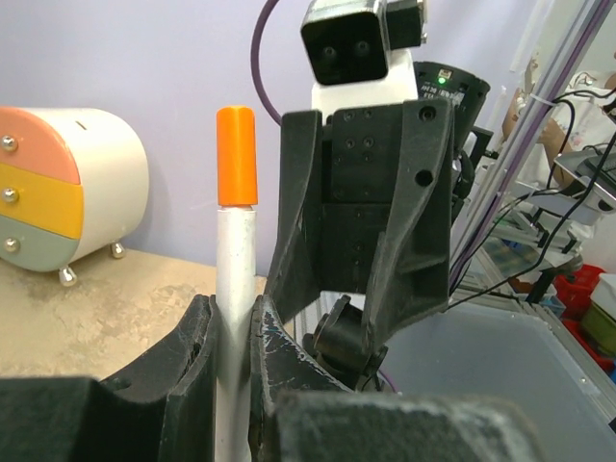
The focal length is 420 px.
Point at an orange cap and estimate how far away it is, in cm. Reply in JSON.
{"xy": [235, 115], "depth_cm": 12.6}
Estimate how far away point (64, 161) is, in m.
0.551
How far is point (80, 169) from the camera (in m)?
0.556
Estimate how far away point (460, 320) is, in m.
0.809
